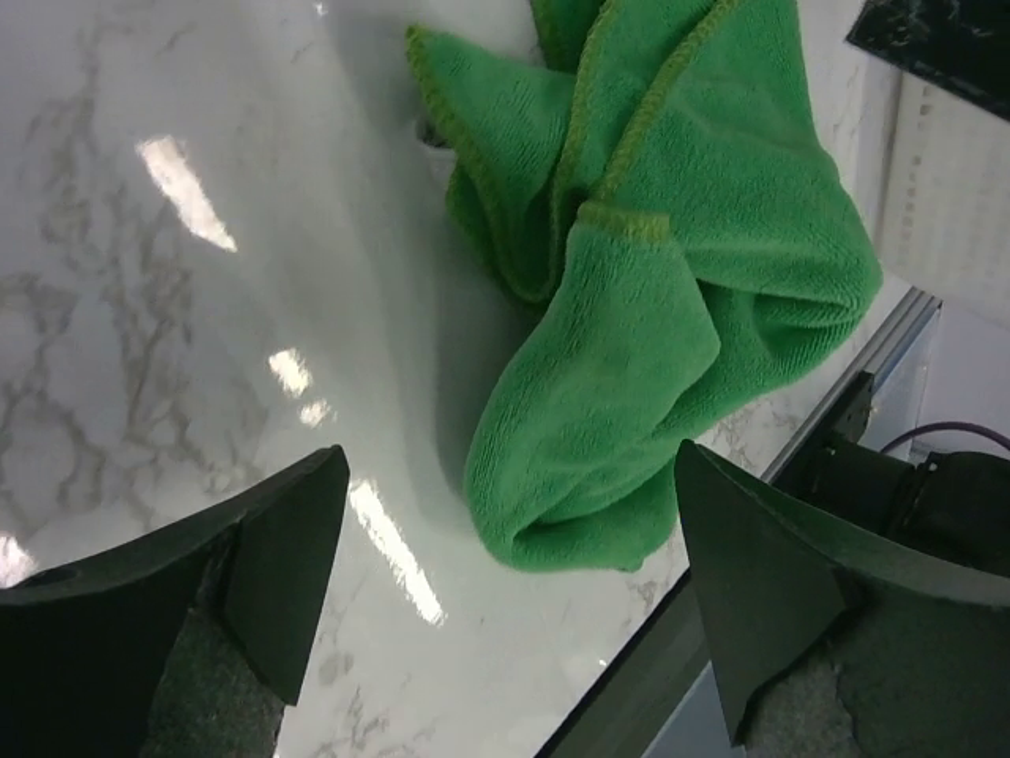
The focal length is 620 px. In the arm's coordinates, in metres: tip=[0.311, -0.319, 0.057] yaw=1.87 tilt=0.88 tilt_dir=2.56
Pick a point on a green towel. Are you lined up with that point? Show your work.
Green towel: pixel (647, 190)
Where the gripper would land if lowered straight down: (390, 399)
Error right in the picture ≈ 0.054 m
Error up in the picture ≈ 0.060 m
Picture right, in the arm's axes = (cos(yaw), sin(yaw)) = (cos(1.87), sin(1.87)) = (-0.295, 0.956)
Picture up, in the arm's axes = (-sin(yaw), cos(yaw)) = (-0.956, -0.295)
Move = error right · picture right + error up · picture up = 0.054 · (-0.295, 0.956) + 0.060 · (-0.956, -0.295) = (-0.073, 0.034) m
New position = tip + move = (0.311, -0.319) + (-0.073, 0.034) = (0.238, -0.285) m
Length of the move = √((-0.073)² + 0.034²) = 0.081 m
Lined up (within 0.02 m)? 0.081 ≥ 0.02, so no
